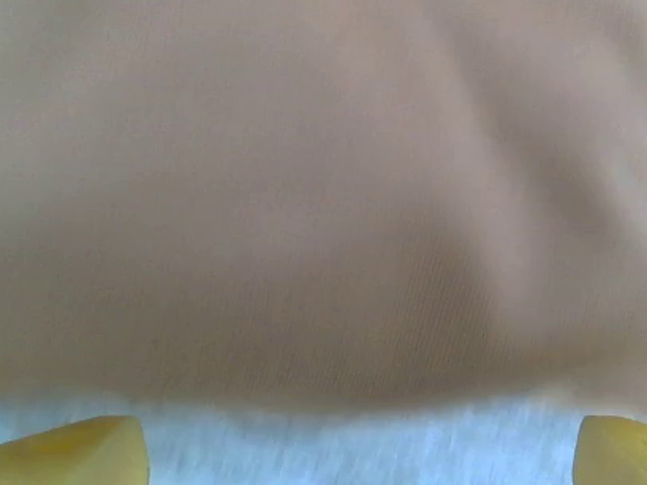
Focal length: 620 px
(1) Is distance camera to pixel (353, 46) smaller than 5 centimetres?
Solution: Nope.
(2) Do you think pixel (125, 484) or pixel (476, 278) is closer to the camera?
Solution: Pixel (125, 484).
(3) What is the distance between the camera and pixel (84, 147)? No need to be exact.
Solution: 10 centimetres.
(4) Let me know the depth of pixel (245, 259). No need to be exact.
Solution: 11 centimetres.
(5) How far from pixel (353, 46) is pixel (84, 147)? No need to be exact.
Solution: 5 centimetres.
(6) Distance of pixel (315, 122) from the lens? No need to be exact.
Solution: 11 centimetres.
